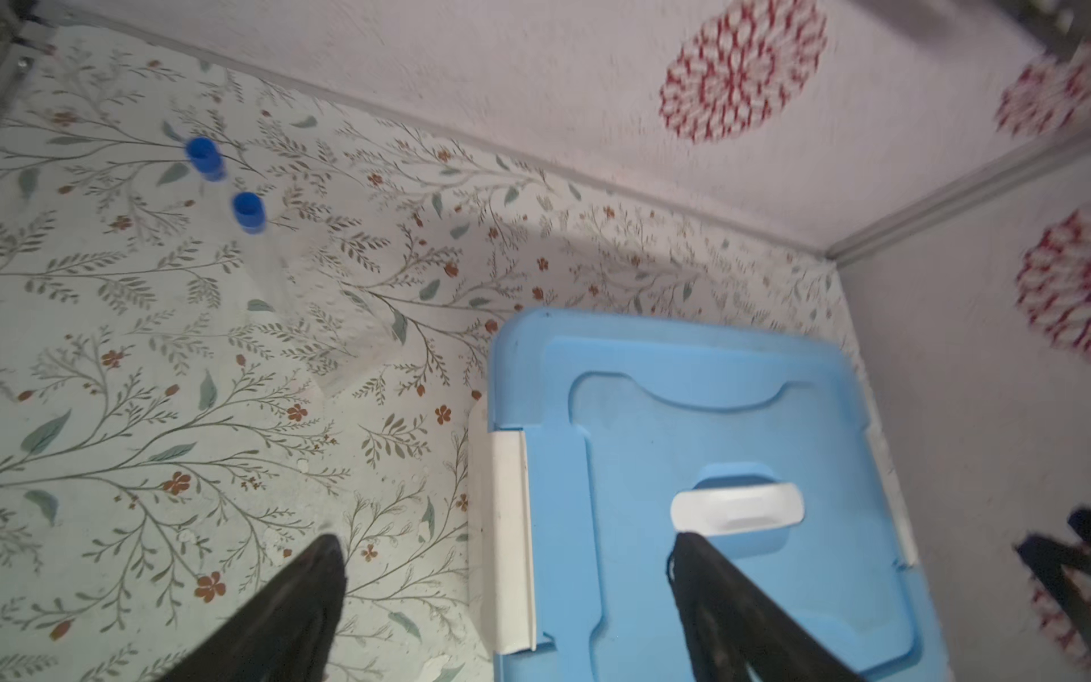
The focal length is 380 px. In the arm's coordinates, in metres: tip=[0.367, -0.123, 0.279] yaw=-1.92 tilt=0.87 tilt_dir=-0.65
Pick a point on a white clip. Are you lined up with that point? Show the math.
White clip: at (504, 532)
Going straight down, the gripper lands at: (404, 508)
Error right in the picture: about 0.034 m
Error up in the picture: about -0.005 m
Picture right, in the arm's axes = (cos(yaw), sin(yaw)) = (cos(-1.92), sin(-1.92)) = (-0.342, -0.940)
Picture up, in the arm's axes = (-sin(yaw), cos(yaw)) = (0.940, -0.342)
Move = error right * picture right + error up * picture up = 0.034 * (-0.342, -0.940) + (-0.005) * (0.940, -0.342) = (-0.016, -0.030) m
Target = tip + move = (0.367, -0.123) + (-0.016, -0.030) = (0.351, -0.153) m
Distance to move = sqrt((-0.016)^2 + (-0.030)^2) = 0.034 m
Lined up (within 0.02 m)? 0.034 >= 0.02, so no
